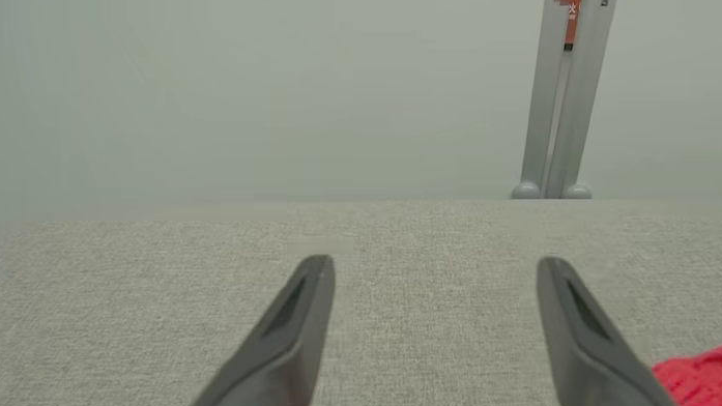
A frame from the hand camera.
(1) So is pixel (289,371) further from the camera than 10 centimetres, would you say?
Solution: No
(2) Tell me the distance between pixel (405,143) and pixel (453,61). (in cm)
Solution: 11.7 centimetres
(3) If I drew a straight line from pixel (237,93) to pixel (289,371), how long would it be in cm?
Solution: 60.3 centimetres
(4) Please report the distance between the lens and pixel (237,93). (in cm)
Solution: 64.5 centimetres
(5) how far away is pixel (573,18) from the camera in this shot
(in cm)
Solution: 57.2 centimetres
